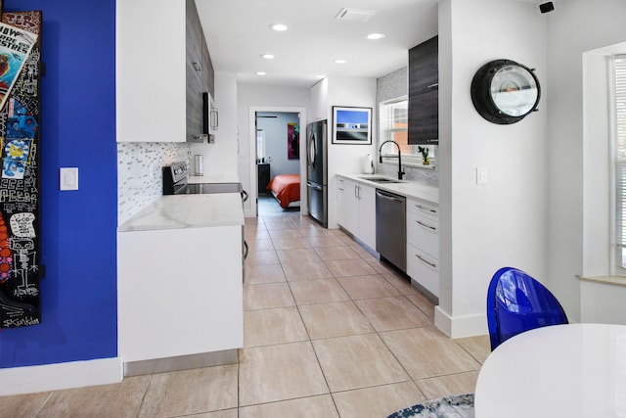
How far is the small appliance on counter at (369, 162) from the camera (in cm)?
618.0
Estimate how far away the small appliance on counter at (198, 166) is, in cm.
560.2
